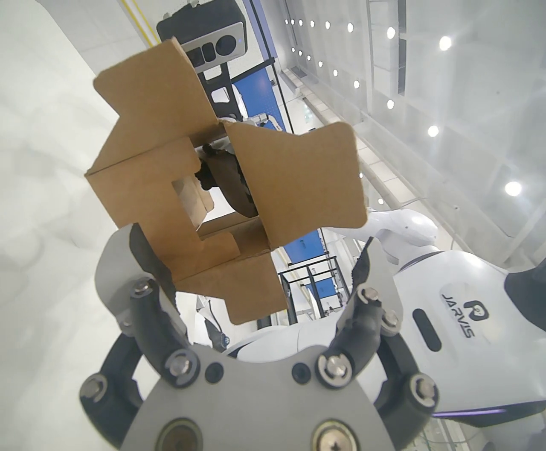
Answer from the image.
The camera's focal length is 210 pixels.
farther from camera: the spot at pixel [97, 60] than the spot at pixel [239, 278]?
yes
is the spot at pixel [210, 250] behind the spot at pixel [445, 75] depth-wise
no
Which object, the spot at pixel [212, 326] or the spot at pixel [370, 68], has more distance to the camera?
the spot at pixel [370, 68]
